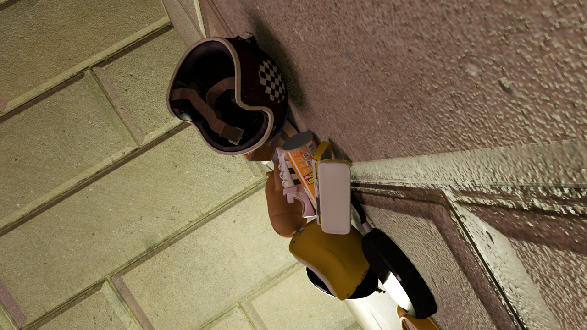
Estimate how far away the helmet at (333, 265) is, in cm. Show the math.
Endpoints: (306, 223), (362, 280)
Physical size ≈ 20.2 cm
Apparent size = sqrt((362 - 306)^2 + (280 - 223)^2) = 80 px
Focal length ≈ 420 px
Distance from the camera = focal length * physical size / apparent size = 420 * 20.2 / 80 = 106.0 cm
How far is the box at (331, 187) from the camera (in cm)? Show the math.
Endpoints: (330, 142), (330, 234)
Physical size ≈ 18.6 cm
Apparent size = 234 - 142 = 92 px
Distance from the camera = focal length * physical size / apparent size = 420 * 18.6 / 92 = 84.9 cm
